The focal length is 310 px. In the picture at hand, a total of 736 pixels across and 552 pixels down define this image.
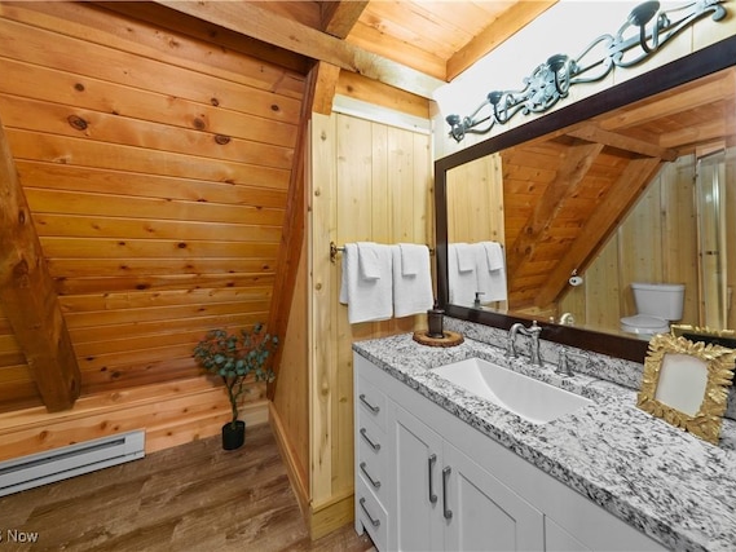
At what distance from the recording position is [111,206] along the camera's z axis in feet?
4.72

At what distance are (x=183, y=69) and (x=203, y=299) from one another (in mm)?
1239

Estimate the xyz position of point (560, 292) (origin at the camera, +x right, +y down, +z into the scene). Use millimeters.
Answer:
(749, 65, 1174)

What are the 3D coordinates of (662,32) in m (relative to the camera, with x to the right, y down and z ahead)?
(0.83, -0.69, 0.84)

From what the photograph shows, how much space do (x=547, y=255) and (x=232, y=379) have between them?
2194 millimetres

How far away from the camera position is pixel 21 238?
1.31 m

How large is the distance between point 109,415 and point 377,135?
243 cm

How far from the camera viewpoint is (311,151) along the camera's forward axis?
140 centimetres

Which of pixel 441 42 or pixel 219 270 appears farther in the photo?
pixel 219 270

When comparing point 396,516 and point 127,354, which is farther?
point 127,354

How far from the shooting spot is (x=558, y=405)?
3.24 ft

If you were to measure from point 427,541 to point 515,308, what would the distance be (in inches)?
35.6

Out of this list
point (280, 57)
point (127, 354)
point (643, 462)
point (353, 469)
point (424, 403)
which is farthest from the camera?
point (127, 354)

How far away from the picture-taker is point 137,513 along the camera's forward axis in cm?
167

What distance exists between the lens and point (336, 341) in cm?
154

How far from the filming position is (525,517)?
0.66 meters

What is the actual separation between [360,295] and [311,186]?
542 mm

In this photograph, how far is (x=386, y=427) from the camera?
3.96 feet

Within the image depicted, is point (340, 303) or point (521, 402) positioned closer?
point (521, 402)

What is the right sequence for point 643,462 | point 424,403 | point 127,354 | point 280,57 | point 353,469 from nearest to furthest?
point 643,462, point 424,403, point 280,57, point 353,469, point 127,354

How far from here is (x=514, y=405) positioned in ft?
3.70

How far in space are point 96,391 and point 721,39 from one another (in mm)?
3292

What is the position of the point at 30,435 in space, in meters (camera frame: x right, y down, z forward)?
(-2.00, 0.94, 1.93)
